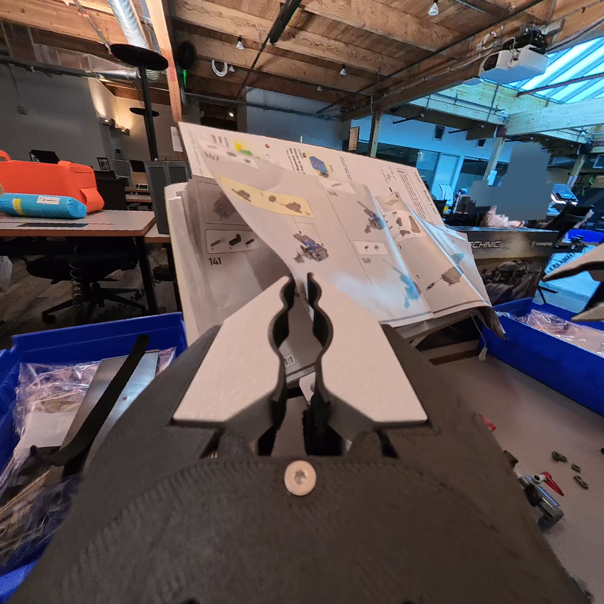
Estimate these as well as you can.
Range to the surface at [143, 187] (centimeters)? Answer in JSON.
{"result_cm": 458.4}
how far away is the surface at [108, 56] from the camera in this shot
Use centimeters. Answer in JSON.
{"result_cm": 479.7}
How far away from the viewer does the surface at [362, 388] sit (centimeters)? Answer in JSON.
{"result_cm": 7.1}
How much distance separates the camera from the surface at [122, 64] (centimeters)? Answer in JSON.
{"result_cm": 483.3}
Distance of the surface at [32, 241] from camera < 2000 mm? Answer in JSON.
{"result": true}
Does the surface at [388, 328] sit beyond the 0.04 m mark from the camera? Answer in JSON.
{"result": true}
